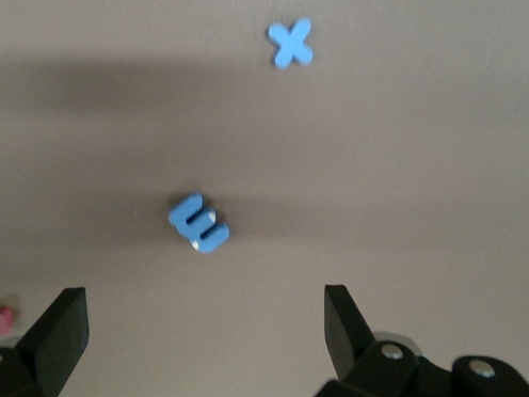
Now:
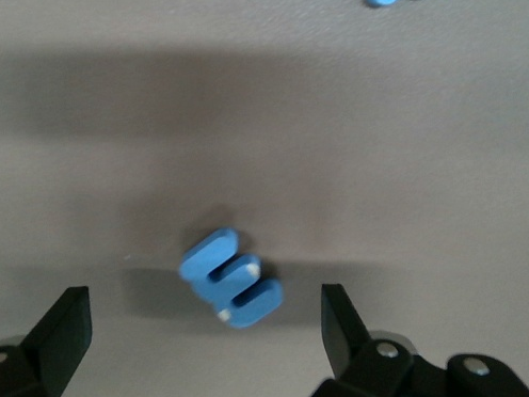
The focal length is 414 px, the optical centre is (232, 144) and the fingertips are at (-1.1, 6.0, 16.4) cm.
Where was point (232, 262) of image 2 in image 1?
[199, 213]
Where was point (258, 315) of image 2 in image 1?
[215, 243]
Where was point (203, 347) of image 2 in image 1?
[182, 266]
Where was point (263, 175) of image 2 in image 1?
[217, 161]
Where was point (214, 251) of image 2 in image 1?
[189, 206]
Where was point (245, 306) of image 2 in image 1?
[208, 239]
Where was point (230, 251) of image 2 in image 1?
[198, 205]
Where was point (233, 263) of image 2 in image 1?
[200, 213]
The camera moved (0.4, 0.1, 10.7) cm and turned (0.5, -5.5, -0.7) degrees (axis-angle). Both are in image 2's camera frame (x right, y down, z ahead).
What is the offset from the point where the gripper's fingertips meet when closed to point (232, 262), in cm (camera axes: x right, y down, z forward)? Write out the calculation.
In image 1: (199, 213)
Lens distortion: small
Without the rotation = (199, 213) rotated by (-0.5, 5.5, 0.7) degrees = (238, 216)
Disparity in y = 216 - 262 = -46 px
Pixels from centre = 216 - 144 = 72 px
Depth = (focal length · move down - pixels from centre · move ahead) / disparity = (414 · 0.1 - 72 · 10.7) / (-46) = (41.4 - 770.4) / (-46) = -729 / (-46) = 15.8 cm
Right of the camera = (x - centre x) · depth / focal length = (232 - 232) · 15.8 / 414 = 0.0 cm
Down from the camera = (y - centre y) · depth / focal length = (262 - 144) · 15.8 / 414 = 4.5 cm
From the fingertips = (right, down, depth) - fingertips = (0.0, 4.5, 15.8) - (-1.1, 6.0, 16.4) = (1.1, -1.5, -0.6) cm
Between the fingers? maybe
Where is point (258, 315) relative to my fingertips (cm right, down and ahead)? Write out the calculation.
In image 1: (215, 243)
Lens distortion: small
Without the rotation = (215, 243) rotated by (-0.5, 5.5, 0.7) degrees = (254, 247)
Disparity in y = 247 - 315 = -68 px
Pixels from centre = 247 - 144 = 103 px
Depth = (focal length · move down - pixels from centre · move ahead) / disparity = (414 · 0.1 - 103 · 10.7) / (-68) = (41.4 - 1102.1) / (-68) = -1060.7 / (-68) = 15.6 cm
Right of the camera = (x - centre x) · depth / focal length = (258 - 232) · 15.6 / 414 = 1.0 cm
Down from the camera = (y - centre y) · depth / focal length = (315 - 144) · 15.6 / 414 = 6.4 cm
From the fingertips = (right, down, depth) - fingertips = (1.0, 6.4, 15.6) - (-1.1, 6.0, 16.4) = (2.1, 0.4, -0.8) cm
Between the fingers? maybe
